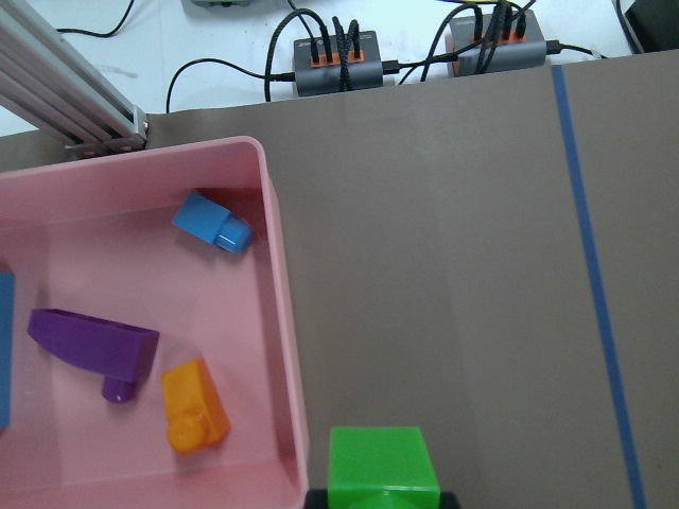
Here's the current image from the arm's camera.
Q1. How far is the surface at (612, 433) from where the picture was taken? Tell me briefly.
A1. About 0.389 metres from the camera.

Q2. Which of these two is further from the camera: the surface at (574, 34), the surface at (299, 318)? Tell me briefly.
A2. The surface at (574, 34), it's more distant.

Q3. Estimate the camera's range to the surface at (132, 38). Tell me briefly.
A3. Somewhere near 0.581 metres.

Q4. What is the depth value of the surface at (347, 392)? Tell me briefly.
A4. I'd estimate 0.403 metres.

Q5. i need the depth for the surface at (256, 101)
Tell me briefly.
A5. It's roughly 0.555 metres from the lens.

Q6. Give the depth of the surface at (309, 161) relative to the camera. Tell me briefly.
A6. 0.435 metres, roughly.

